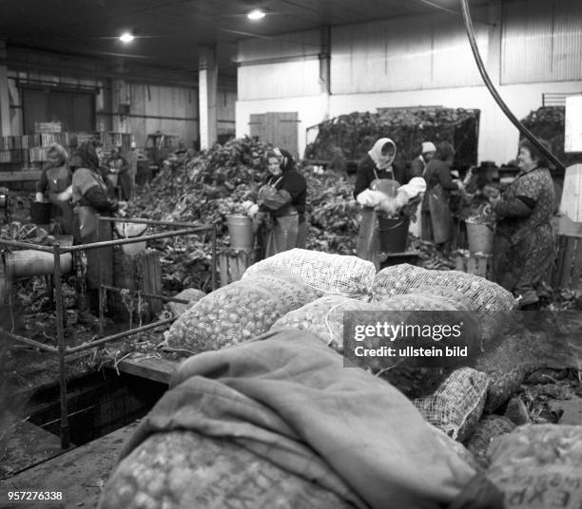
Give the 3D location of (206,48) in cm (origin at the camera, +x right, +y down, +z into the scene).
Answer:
(-247, -604, 1838)

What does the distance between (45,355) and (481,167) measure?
949cm

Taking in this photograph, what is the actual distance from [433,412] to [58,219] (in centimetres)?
642

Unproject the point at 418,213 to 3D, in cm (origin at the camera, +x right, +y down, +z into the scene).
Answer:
(215, -69, 1052)

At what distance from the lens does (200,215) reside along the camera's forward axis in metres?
9.99

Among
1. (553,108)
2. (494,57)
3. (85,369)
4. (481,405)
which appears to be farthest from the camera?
(494,57)

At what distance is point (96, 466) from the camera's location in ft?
10.4

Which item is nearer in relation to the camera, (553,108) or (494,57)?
(553,108)

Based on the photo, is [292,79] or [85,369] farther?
[292,79]

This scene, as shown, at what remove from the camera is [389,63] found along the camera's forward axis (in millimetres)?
15266

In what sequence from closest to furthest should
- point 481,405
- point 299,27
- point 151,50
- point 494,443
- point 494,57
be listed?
point 494,443
point 481,405
point 494,57
point 299,27
point 151,50

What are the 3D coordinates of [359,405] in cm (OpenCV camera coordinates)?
(17, 38, 158)

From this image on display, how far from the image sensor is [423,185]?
6566 millimetres

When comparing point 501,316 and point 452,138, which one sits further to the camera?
point 452,138

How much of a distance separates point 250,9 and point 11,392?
11416mm

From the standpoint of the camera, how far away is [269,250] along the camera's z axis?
22.2 ft

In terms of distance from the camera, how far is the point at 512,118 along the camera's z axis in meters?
3.04

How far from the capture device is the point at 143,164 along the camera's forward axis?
18750 millimetres

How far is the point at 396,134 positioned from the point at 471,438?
1055cm

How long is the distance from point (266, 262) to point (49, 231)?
4.67 meters

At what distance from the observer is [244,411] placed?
151cm

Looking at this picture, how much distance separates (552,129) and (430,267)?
4.45 m

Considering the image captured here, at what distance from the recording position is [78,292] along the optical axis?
579 cm
